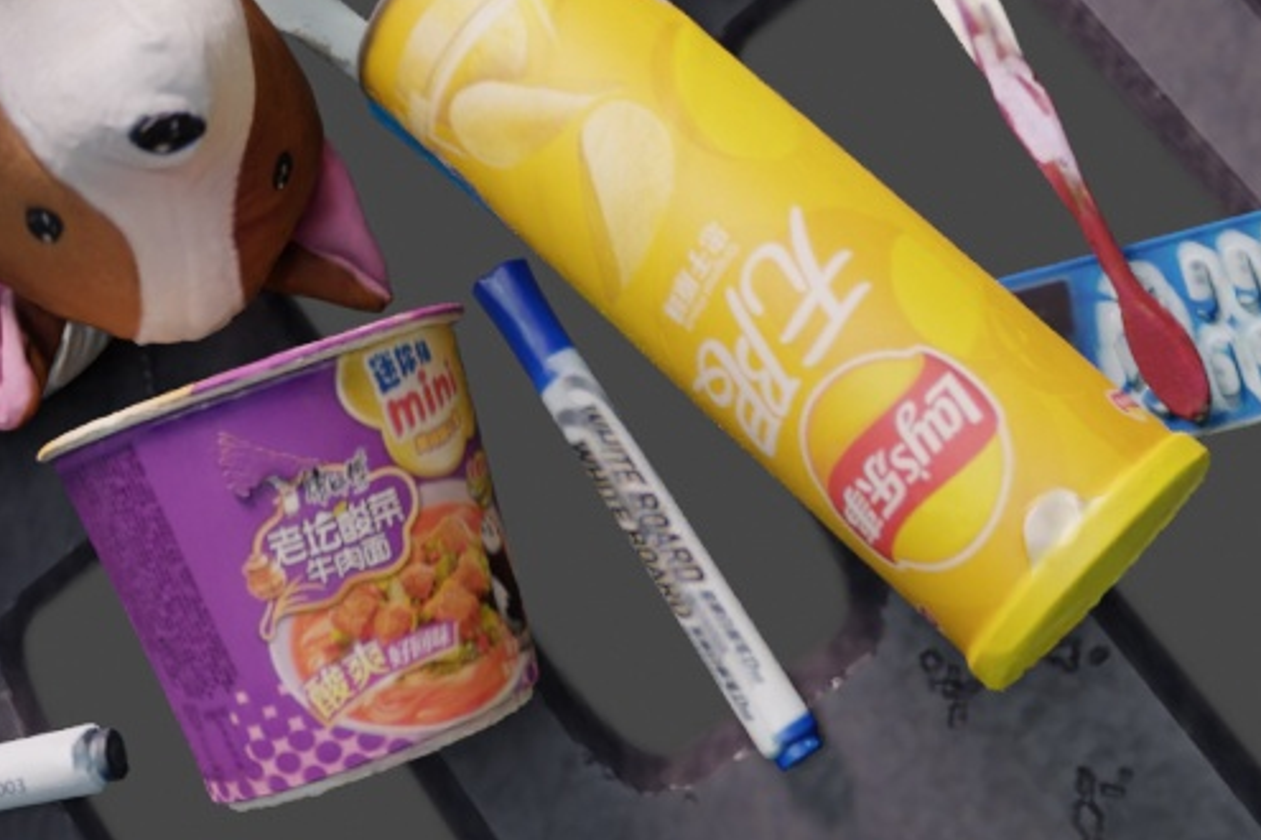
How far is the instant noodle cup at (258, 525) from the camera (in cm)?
57.2
